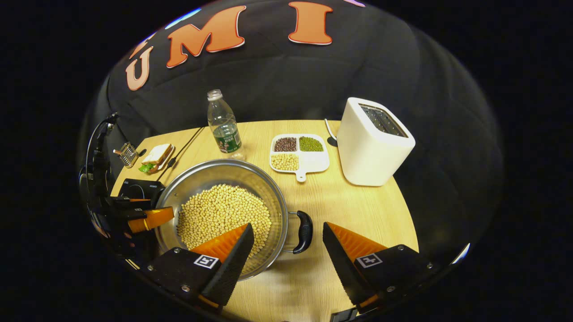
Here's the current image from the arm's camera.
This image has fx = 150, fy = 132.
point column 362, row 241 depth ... 10cm.
